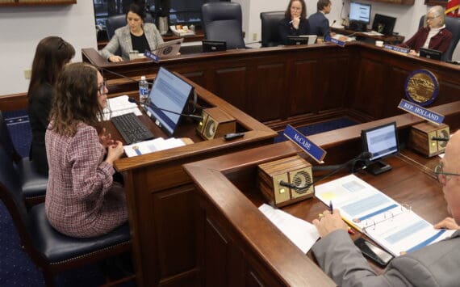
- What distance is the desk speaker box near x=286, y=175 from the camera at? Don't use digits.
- two hundred forty-one centimetres
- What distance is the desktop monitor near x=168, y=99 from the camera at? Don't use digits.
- three hundred sixteen centimetres
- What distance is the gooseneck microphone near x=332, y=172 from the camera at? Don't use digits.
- two hundred fifty-nine centimetres
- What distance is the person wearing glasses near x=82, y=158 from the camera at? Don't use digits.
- two hundred forty-seven centimetres
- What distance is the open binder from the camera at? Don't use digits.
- two hundred thirty-seven centimetres
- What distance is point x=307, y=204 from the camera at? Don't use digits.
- two hundred forty-four centimetres
